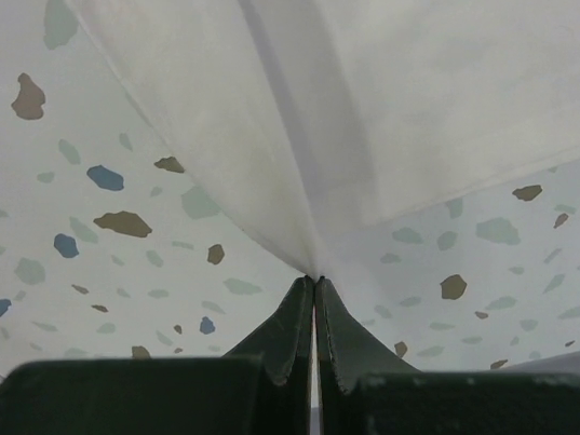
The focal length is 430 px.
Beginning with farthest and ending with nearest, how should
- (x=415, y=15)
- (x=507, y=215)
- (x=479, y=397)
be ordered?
(x=507, y=215)
(x=415, y=15)
(x=479, y=397)

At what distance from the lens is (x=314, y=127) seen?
6.86 inches

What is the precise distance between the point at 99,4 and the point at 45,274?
14.8 cm

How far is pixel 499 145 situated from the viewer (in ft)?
0.567

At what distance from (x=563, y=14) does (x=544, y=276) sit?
131 mm

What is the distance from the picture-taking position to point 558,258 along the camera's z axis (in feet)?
0.679

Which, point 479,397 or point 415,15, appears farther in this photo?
point 415,15

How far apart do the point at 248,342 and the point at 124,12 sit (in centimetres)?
12.4

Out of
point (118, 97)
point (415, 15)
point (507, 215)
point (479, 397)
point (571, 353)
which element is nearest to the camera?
point (479, 397)

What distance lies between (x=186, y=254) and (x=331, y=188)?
0.083m

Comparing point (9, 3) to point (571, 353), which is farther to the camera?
point (571, 353)

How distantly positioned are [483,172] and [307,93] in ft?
0.274

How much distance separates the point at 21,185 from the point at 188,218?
75 mm

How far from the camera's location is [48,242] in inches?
8.64

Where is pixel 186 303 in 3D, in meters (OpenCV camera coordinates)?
(-0.058, 0.049, 0.242)

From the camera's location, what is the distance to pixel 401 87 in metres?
0.162

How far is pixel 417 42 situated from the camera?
152mm

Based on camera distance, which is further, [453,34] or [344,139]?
[344,139]

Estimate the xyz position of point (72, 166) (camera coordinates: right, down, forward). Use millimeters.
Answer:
(-95, -22, 193)

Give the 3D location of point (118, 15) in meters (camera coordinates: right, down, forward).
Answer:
(-0.059, -0.069, 0.152)

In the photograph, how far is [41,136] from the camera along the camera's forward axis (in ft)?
0.605

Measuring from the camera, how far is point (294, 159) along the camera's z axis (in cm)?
18.0

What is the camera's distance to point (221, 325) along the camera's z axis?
0.825 ft
